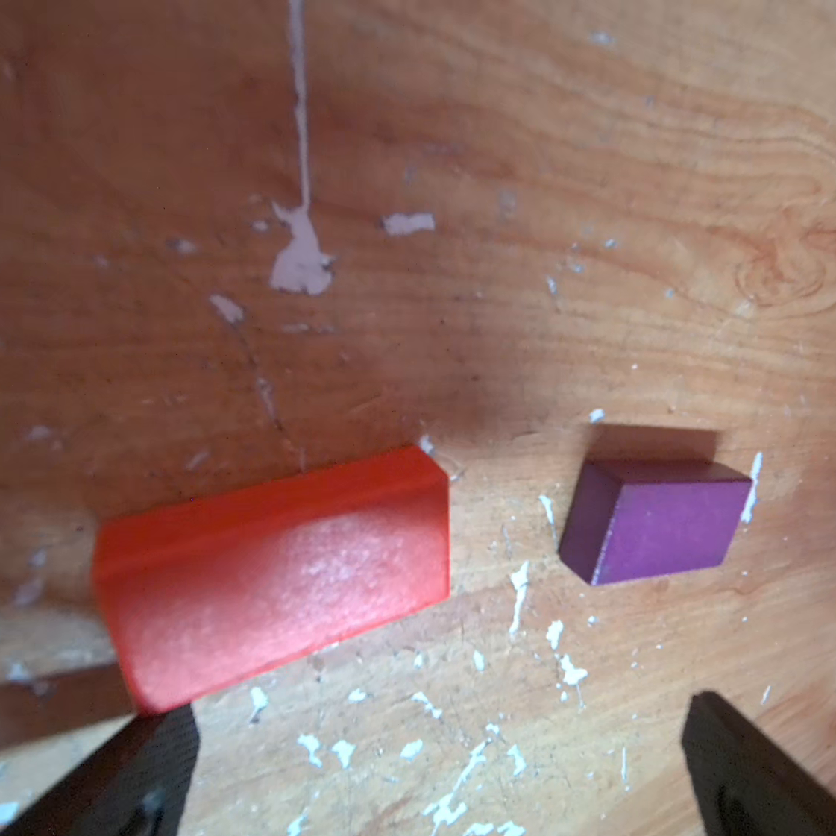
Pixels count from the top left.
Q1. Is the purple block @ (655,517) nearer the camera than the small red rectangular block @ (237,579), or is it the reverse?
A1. Closer: the small red rectangular block

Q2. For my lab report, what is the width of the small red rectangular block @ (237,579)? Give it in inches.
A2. 1.2 in, roughly.

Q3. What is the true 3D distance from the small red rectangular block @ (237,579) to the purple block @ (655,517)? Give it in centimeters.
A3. They're about 10.3 cm apart.

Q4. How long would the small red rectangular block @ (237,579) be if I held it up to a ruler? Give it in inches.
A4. 2.3 in, roughly.

